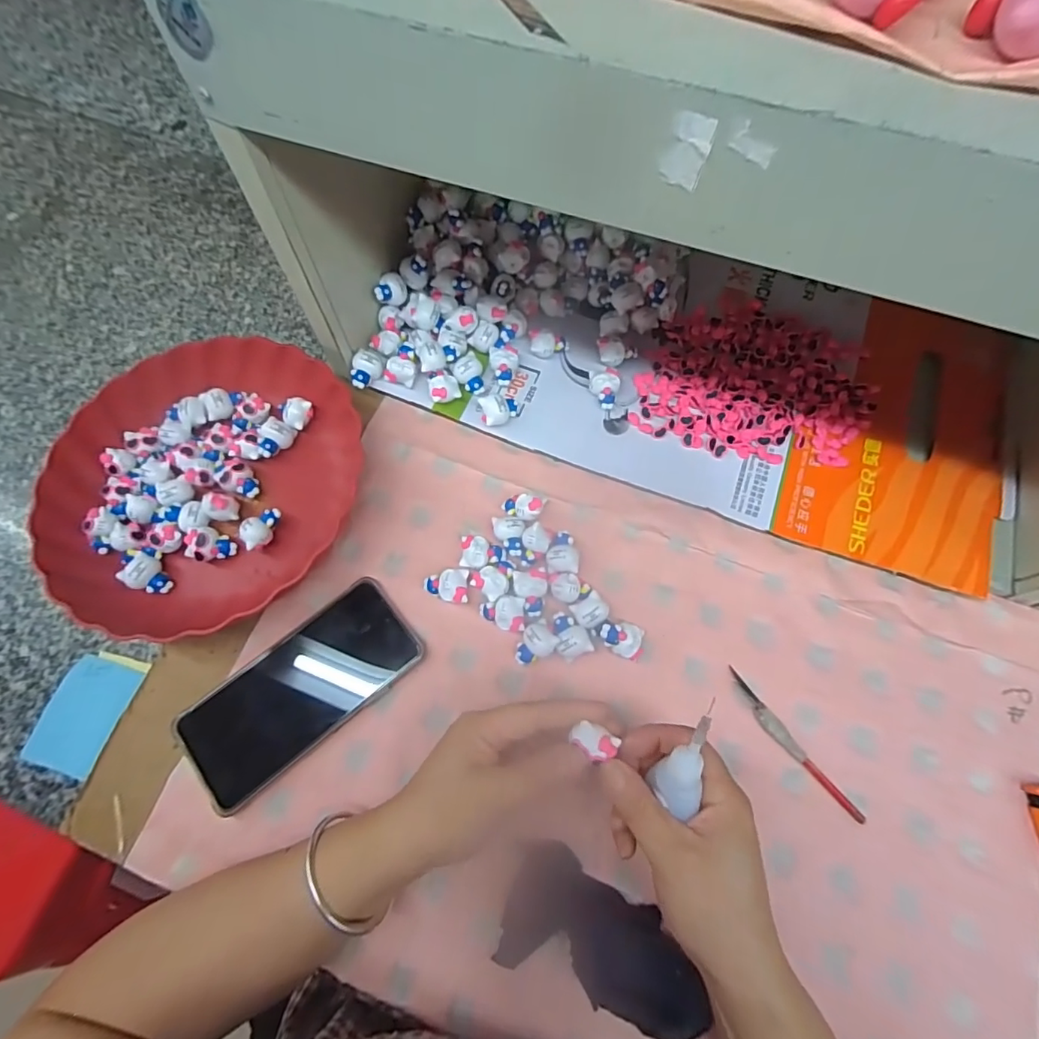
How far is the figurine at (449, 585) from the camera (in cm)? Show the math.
Edges: (424, 585), (468, 585)
Actual span across the line of sight ≈ 3.5 cm
Span in the image = 468 - 424 = 44 px
Focal length ≈ 520 px
Distance from the camera = focal length * actual span / span in the image = 520 * 3.5 / 44 = 41.4 cm
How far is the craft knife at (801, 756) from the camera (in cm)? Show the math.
Edges: (728, 668), (865, 823)
Actual span across the line of sight ≈ 14.5 cm
Span in the image = sqrt((865 - 728)^2 + (823 - 668)^2) = 207 px
Distance from the camera = focal length * actual span / span in the image = 520 * 14.5 / 207 = 36.4 cm
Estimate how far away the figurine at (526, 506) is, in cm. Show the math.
Edges: (502, 505), (544, 505)
Actual span across the line of sight ≈ 3.4 cm
Span in the image = 544 - 502 = 42 px
Distance from the camera = focal length * actual span / span in the image = 520 * 3.4 / 42 = 42.1 cm
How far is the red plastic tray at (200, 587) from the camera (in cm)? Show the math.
Edges: (33, 492), (357, 492)
Actual span across the line of sight ≈ 26.2 cm
Span in the image = 357 - 33 = 324 px
Distance from the camera = focal length * actual span / span in the image = 520 * 26.2 / 324 = 42.0 cm
